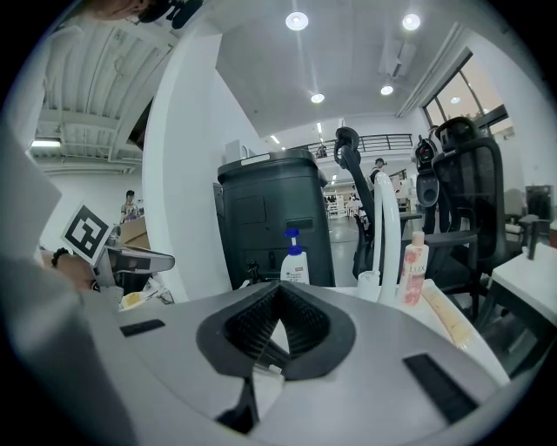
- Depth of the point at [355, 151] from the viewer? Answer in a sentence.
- The point at [355, 151] lies at roughly 48.9 centimeters from the camera.
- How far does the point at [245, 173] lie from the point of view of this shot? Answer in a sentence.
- Relative to the camera, the point at [245, 173] sits at a depth of 59.3 centimeters.
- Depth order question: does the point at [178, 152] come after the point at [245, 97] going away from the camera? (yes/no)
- no
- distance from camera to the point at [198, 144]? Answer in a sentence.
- The point at [198, 144] is at a depth of 49.5 centimeters.
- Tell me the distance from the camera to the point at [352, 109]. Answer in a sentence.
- The z-distance from the camera to the point at [352, 109] is 396.8 centimeters.
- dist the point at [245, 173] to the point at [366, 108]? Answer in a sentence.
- Between the point at [245, 173] and the point at [366, 108], the distance is 635.5 centimeters.
